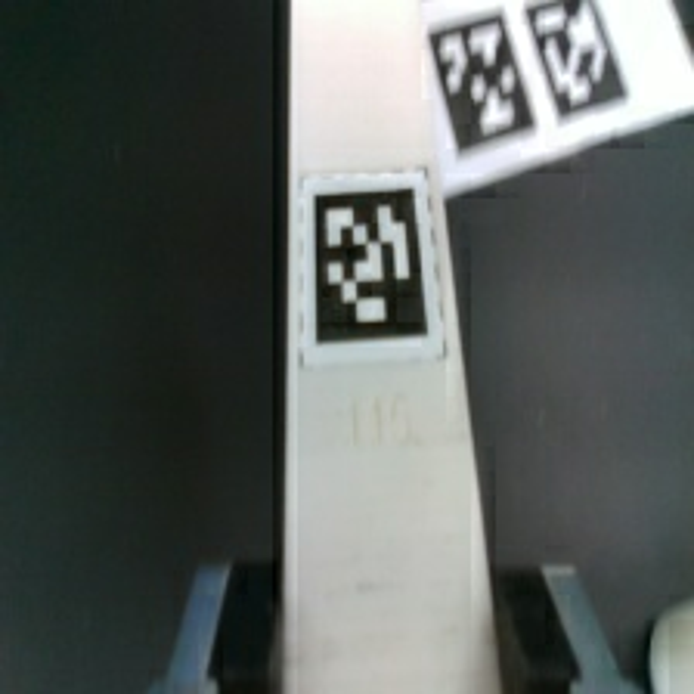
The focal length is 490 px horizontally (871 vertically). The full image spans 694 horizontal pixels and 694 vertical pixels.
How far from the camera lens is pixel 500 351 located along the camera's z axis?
23.1cm

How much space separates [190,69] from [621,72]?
9.39 inches

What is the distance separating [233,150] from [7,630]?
0.144 meters

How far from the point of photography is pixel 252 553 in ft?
0.642

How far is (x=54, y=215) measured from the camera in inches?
8.57

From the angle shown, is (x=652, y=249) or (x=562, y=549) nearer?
(x=562, y=549)

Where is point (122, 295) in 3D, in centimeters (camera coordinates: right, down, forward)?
(-10.0, -1.1, 21.3)

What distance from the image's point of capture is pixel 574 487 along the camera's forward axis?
22.0cm

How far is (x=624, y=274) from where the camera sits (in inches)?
9.87

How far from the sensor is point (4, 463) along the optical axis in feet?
0.629

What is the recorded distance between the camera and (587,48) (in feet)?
0.931

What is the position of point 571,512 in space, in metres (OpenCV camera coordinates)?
(0.097, 0.043, 0.217)

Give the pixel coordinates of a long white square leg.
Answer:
[379, 438]

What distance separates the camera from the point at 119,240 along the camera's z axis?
0.219 m

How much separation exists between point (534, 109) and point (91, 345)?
0.229 metres

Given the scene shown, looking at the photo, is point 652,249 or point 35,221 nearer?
point 35,221

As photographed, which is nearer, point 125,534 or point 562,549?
point 125,534

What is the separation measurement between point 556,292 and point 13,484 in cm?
24.2
